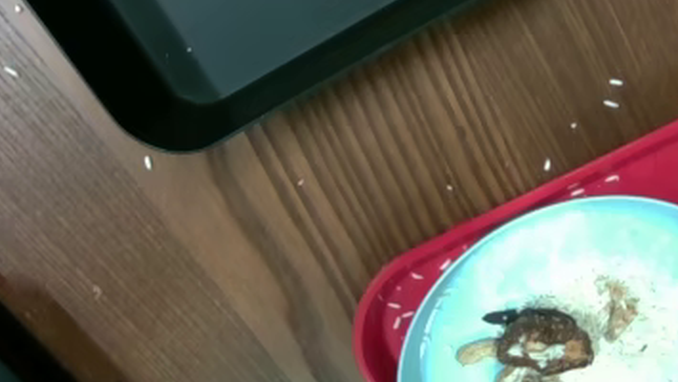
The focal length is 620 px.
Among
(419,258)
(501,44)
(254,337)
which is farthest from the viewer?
(254,337)

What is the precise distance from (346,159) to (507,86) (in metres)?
0.08

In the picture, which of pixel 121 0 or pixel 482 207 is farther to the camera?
pixel 482 207

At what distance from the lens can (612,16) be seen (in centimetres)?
25.1

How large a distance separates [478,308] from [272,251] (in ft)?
0.33

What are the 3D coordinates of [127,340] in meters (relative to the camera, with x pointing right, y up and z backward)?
(-0.097, -0.070, -0.310)

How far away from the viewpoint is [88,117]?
27.5 centimetres

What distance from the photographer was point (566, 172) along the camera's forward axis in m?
0.27

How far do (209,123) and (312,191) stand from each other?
0.05 metres

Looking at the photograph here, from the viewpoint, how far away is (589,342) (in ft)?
0.90

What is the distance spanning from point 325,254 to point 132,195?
0.09 metres

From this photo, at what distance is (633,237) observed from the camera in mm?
274

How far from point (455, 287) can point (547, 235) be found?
0.05 m

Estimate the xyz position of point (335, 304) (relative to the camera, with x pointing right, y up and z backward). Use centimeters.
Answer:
(-0.1, -5.4, -30.0)

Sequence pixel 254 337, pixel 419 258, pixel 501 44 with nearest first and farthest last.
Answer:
pixel 501 44 < pixel 419 258 < pixel 254 337

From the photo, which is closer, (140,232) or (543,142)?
(543,142)

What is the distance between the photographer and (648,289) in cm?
28.0

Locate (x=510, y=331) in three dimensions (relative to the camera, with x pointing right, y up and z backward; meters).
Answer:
(0.080, -0.066, -0.280)

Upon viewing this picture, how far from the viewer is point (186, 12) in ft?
0.85

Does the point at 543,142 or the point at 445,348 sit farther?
the point at 445,348

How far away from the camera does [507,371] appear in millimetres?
294

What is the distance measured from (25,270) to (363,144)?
160mm

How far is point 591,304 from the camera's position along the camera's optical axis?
11.01 inches
